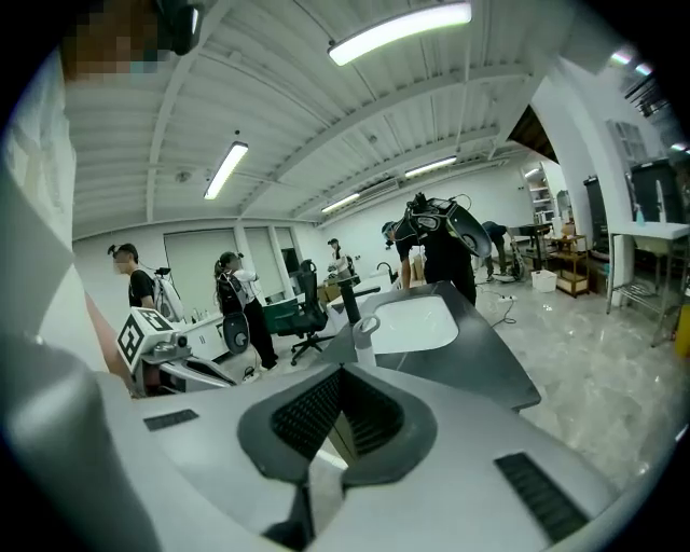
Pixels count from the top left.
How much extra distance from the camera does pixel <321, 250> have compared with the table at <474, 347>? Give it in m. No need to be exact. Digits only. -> 5.0
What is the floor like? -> Shiny, pale grey and marble-like.
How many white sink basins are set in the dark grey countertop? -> There is one white basin in the dark grey countertop.
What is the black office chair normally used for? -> It is normally used for sitting on, such as at a desk.
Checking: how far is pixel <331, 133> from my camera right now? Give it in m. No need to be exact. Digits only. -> 1.7
